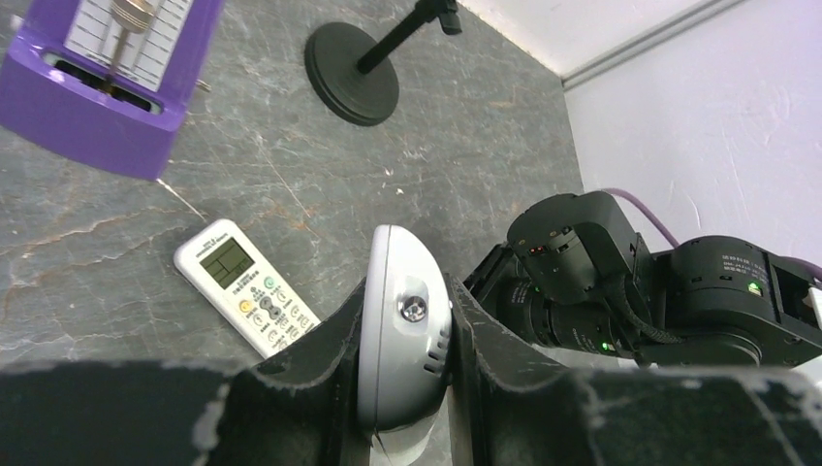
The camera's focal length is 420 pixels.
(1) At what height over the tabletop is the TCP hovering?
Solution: 21.3 cm
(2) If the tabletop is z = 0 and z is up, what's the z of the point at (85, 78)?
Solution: 6.3 cm
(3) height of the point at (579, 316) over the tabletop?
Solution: 18.6 cm
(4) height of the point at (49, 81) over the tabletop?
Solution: 6.2 cm
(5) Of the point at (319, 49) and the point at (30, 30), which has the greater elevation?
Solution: the point at (30, 30)
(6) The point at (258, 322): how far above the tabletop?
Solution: 2.2 cm
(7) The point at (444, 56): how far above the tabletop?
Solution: 0.0 cm
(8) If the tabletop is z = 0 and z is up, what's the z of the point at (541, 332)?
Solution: 14.8 cm
